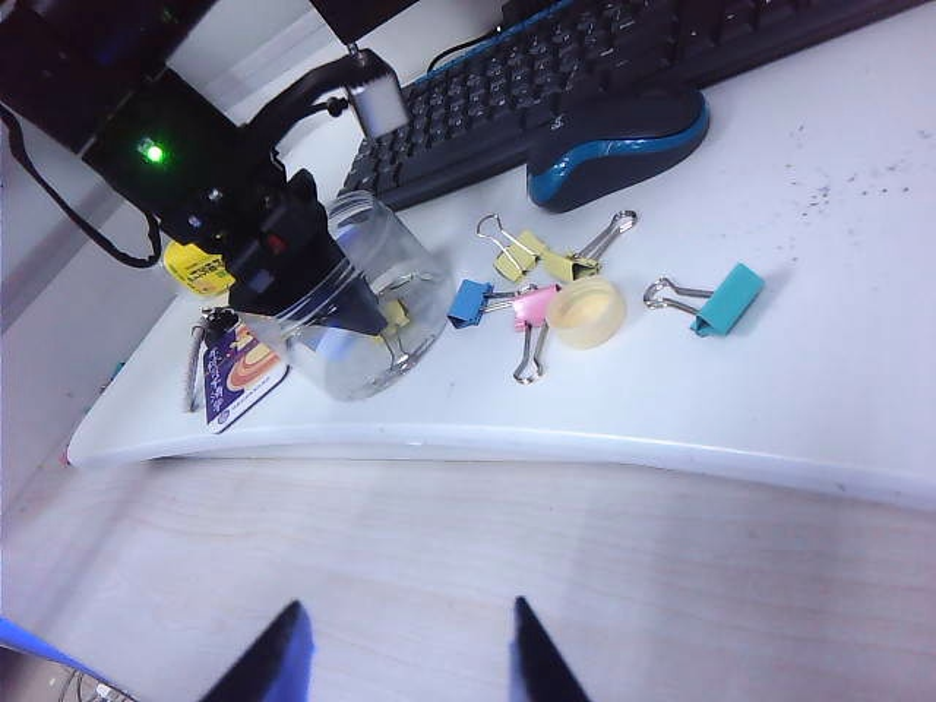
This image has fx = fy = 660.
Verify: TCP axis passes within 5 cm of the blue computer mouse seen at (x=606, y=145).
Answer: Nope
